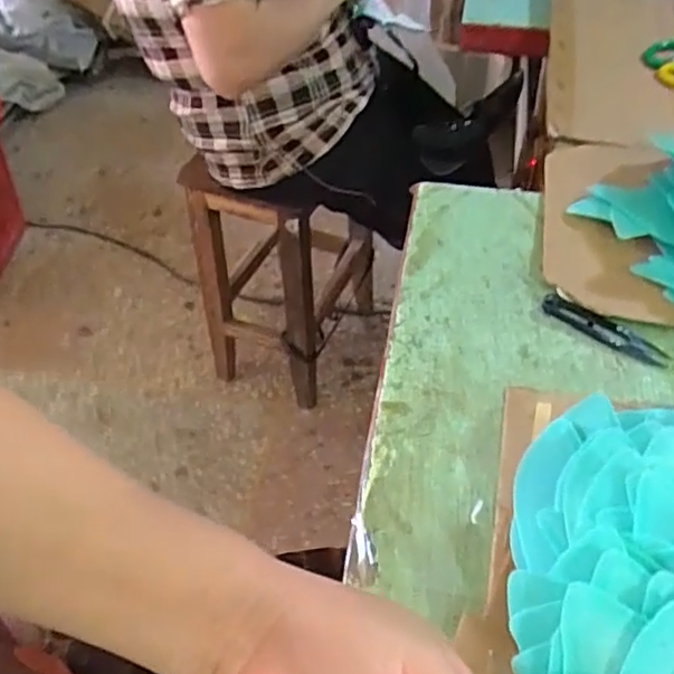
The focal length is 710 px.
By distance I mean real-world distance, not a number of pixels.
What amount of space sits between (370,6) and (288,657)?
96.2 centimetres

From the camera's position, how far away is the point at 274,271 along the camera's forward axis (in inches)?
70.39

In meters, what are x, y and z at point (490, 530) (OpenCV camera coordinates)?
(0.093, 0.117, 0.422)

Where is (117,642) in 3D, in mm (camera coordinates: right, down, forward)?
(-89, 124, 287)

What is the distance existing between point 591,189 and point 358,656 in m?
0.50

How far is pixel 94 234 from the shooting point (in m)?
1.86

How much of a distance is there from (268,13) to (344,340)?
798 millimetres

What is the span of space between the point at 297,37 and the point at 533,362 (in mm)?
628

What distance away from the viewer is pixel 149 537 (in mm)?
288

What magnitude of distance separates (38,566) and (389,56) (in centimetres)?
99.3

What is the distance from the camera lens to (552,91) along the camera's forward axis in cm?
77.7

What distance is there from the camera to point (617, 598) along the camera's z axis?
308mm

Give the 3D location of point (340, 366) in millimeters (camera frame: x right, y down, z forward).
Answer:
(8, 64, 1531)

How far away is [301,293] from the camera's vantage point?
125.0 centimetres

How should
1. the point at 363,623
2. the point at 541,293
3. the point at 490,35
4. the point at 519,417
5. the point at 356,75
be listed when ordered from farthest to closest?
the point at 356,75, the point at 490,35, the point at 541,293, the point at 519,417, the point at 363,623

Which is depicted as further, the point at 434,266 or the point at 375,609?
the point at 434,266

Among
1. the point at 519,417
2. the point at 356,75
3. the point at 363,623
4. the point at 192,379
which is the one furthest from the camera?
the point at 192,379

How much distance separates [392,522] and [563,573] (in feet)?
0.40

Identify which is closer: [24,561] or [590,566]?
[24,561]

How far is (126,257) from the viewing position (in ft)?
5.97

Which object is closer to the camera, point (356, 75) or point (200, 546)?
point (200, 546)

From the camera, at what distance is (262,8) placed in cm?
88.2

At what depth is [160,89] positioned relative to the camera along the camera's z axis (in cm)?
212.1
